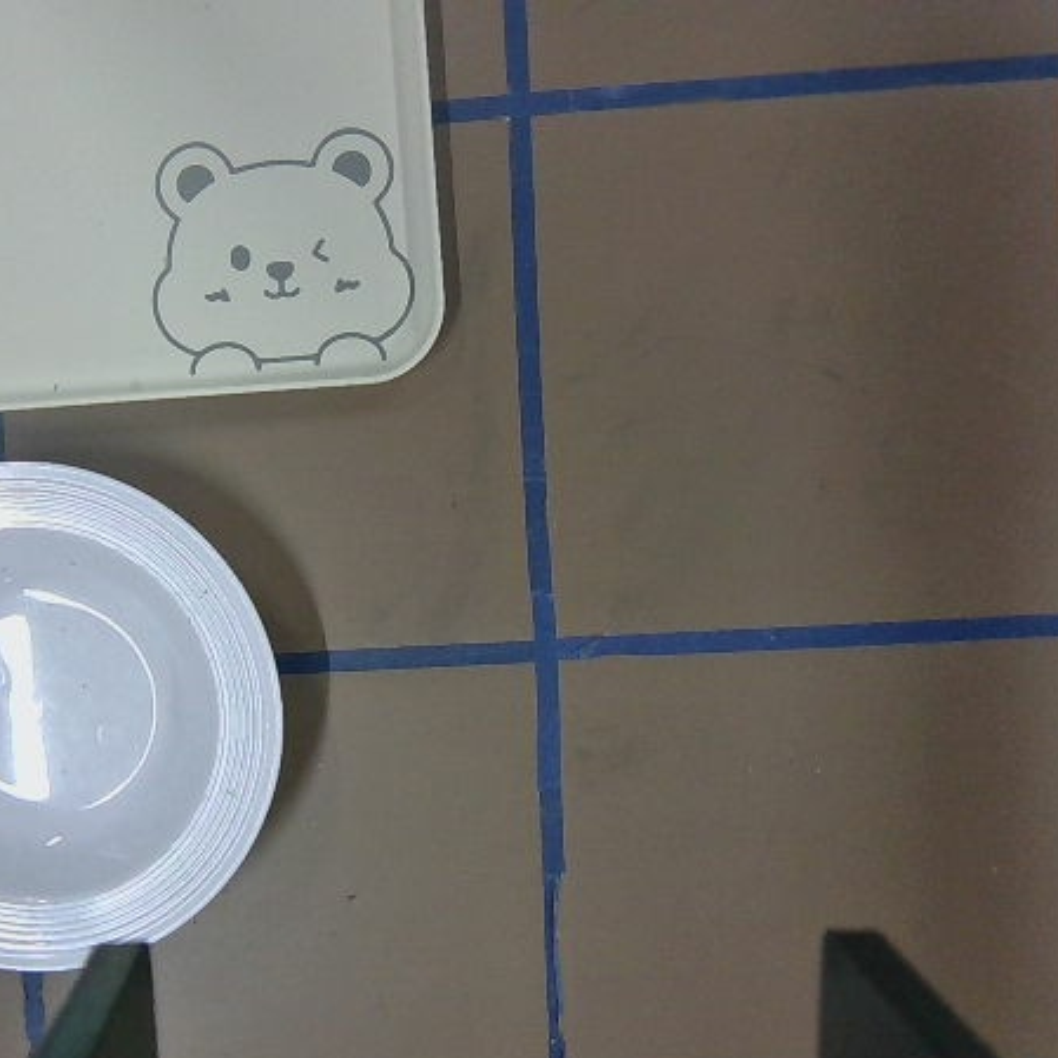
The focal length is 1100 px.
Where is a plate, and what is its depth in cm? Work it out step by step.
Location: (29, 712)
Edge pixels: (29, 465), (29, 969)
Span in pixels = 969 - 465 = 504 px
Physical span ≈ 22.2 cm
Distance = focal length · physical span / span in pixels = 1100 · 22.2 / 504 = 48.5 cm
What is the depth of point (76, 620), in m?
0.50
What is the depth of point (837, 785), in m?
0.49
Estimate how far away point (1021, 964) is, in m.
0.49
